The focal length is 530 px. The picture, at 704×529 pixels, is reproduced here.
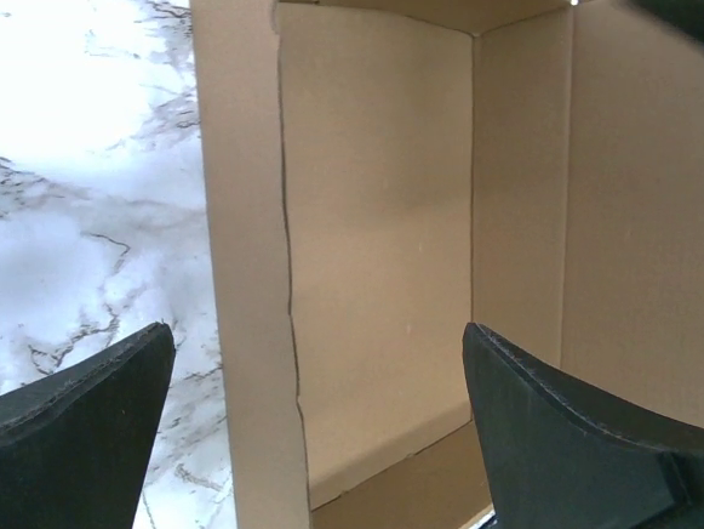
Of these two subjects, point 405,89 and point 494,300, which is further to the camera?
point 494,300

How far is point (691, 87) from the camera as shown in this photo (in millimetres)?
235

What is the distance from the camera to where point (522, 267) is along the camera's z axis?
0.310 m

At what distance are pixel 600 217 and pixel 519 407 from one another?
0.652 ft

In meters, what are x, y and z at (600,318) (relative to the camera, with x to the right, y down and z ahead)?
(0.131, 0.028, 0.278)

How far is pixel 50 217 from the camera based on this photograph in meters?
0.176

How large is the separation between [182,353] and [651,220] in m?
0.225

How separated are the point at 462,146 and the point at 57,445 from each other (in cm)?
28.0

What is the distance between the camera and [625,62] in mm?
255

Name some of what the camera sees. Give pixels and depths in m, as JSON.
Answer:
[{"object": "paper box", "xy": [379, 214], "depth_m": 0.280}]

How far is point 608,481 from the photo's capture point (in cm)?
7.1

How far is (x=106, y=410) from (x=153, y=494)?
12.9cm

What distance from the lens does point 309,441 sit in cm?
26.4

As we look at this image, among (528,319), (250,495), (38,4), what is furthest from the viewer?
(528,319)

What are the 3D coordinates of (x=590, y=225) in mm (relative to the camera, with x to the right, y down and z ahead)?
(125, -21, 276)

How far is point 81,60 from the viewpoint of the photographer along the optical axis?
0.582 feet

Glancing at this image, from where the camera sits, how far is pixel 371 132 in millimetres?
269

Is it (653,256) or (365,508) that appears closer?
(653,256)
